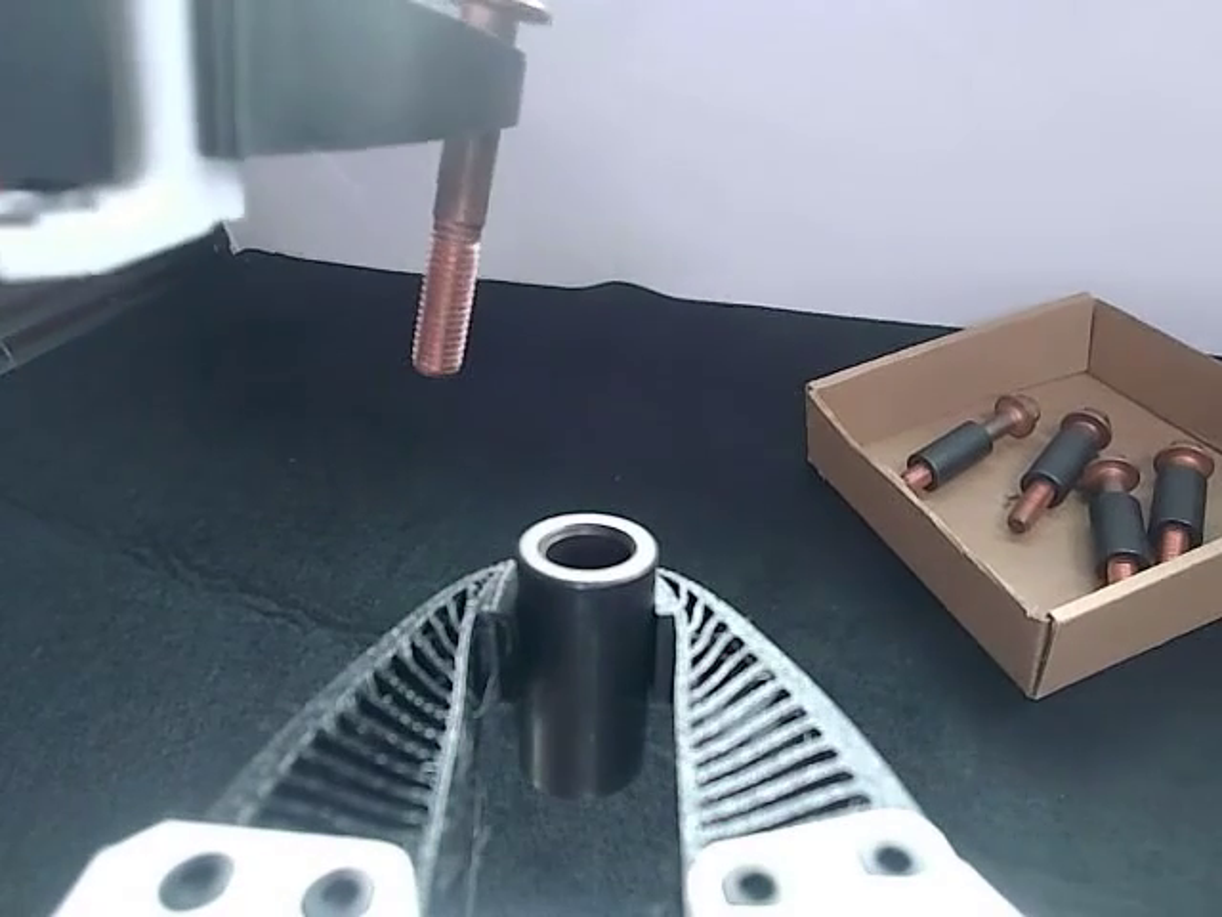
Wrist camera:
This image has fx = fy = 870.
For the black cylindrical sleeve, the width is 2.1 centimetres.
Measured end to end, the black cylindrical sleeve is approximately 4.3 centimetres.
